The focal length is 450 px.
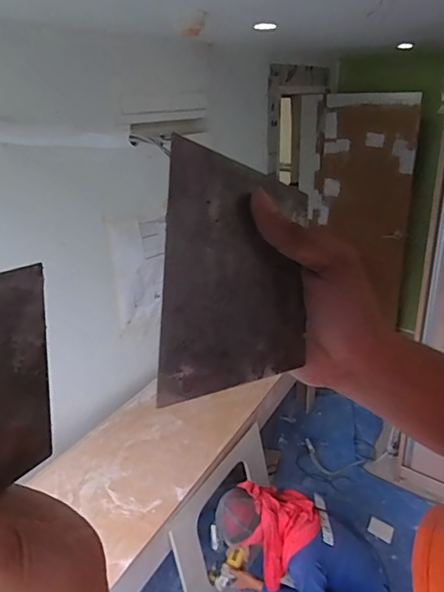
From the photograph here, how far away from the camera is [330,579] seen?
1637 millimetres

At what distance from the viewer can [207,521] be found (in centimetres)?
198.3

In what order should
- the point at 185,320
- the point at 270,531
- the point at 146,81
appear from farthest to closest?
the point at 146,81 > the point at 270,531 > the point at 185,320

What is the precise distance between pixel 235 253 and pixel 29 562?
170 millimetres

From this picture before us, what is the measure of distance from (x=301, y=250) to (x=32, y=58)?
1.739m

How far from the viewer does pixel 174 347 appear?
0.242 metres

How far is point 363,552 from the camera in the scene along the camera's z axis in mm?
1711

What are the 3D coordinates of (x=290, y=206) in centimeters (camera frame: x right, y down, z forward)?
(4.3, -5.7, 28.1)

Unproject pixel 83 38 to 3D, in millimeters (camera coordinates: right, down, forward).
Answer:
(-551, -1024, 1729)

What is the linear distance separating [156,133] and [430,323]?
157.5 centimetres

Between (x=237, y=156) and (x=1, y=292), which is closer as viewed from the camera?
(x=1, y=292)

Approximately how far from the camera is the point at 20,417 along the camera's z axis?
0.755 feet

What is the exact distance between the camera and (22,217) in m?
1.744

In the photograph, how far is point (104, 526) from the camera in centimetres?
164.1

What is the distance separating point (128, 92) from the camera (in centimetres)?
193.9

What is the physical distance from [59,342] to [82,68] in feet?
3.807

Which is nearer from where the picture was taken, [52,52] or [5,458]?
[5,458]

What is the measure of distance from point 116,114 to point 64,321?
93.1 cm

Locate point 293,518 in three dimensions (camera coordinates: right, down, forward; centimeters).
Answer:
(25.6, 78.8, 166.0)

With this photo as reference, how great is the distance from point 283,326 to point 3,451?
162 mm

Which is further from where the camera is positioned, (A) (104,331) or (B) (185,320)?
(A) (104,331)

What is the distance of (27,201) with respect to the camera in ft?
5.621

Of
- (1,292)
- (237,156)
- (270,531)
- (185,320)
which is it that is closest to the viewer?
(1,292)
